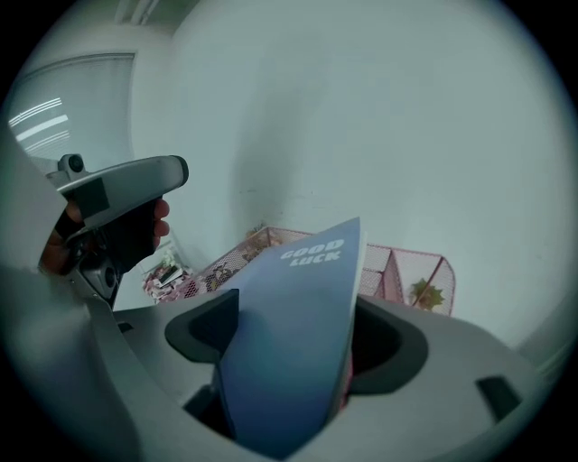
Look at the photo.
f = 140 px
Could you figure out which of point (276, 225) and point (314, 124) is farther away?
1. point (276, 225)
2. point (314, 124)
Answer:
1.
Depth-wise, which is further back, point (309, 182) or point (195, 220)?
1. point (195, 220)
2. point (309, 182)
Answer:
1.
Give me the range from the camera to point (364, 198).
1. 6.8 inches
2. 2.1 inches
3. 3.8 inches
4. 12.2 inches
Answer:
4.
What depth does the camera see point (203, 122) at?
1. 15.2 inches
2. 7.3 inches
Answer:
1.
